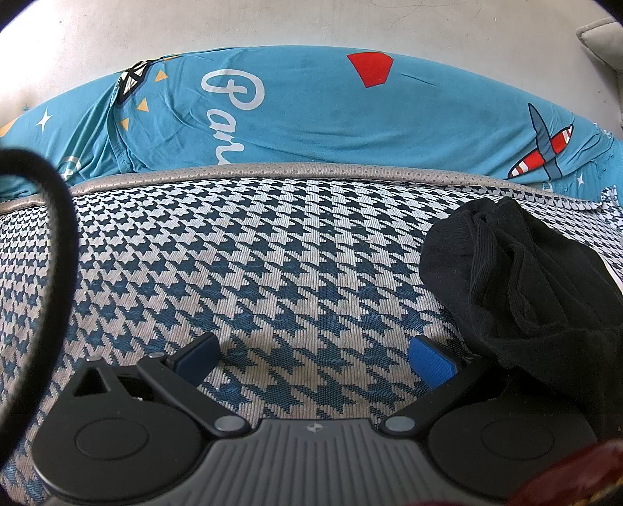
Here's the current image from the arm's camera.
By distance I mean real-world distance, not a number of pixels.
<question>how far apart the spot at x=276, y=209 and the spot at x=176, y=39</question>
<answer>35.7 cm</answer>
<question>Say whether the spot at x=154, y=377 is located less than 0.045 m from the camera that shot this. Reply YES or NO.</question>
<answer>NO</answer>
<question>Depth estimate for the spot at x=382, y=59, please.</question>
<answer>28.8 cm</answer>
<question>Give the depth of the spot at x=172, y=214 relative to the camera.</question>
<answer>24.1 cm</answer>
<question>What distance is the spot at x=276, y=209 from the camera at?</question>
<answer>24.6 cm</answer>
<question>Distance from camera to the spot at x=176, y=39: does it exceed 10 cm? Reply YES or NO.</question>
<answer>YES</answer>
